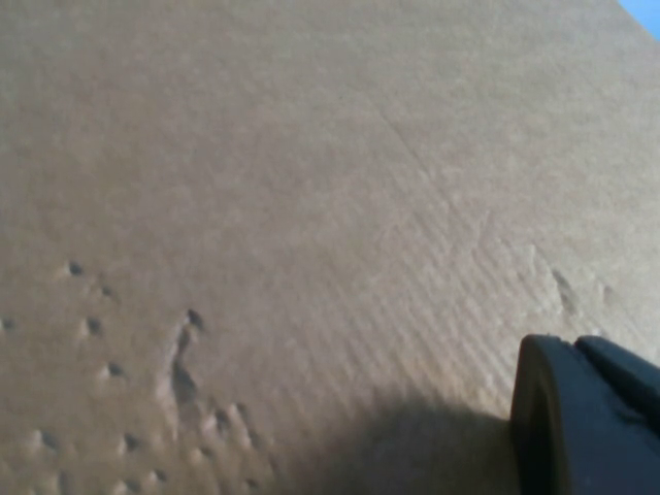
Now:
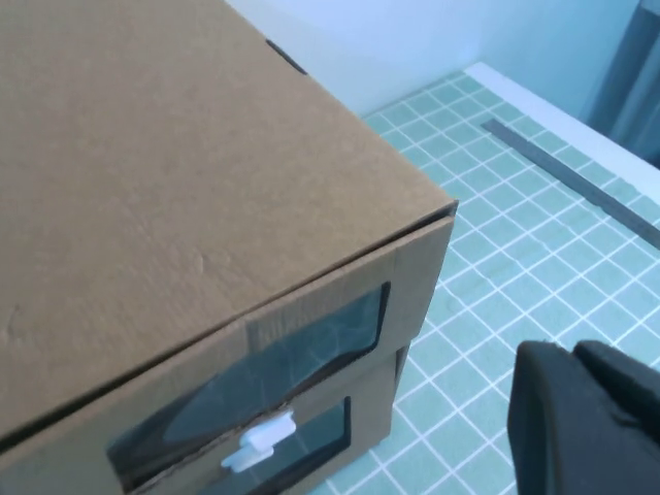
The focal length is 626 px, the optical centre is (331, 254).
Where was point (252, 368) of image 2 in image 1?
out of view
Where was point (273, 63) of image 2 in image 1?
out of view
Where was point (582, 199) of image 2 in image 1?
out of view
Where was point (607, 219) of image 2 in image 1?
out of view
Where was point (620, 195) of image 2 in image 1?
out of view
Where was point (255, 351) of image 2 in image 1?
out of view
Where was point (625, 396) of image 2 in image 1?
on the gripper
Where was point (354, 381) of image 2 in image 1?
out of view
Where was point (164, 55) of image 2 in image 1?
out of view
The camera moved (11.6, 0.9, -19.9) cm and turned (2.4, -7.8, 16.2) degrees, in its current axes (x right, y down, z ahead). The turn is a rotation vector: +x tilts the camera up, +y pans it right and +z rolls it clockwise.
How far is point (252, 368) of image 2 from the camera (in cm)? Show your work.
Same point in image 1: out of view, so can't triangulate
Estimated depth ≈ 33.7 cm
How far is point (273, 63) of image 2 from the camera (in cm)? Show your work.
Same point in image 1: out of view, so can't triangulate
Estimated depth ≈ 40.8 cm
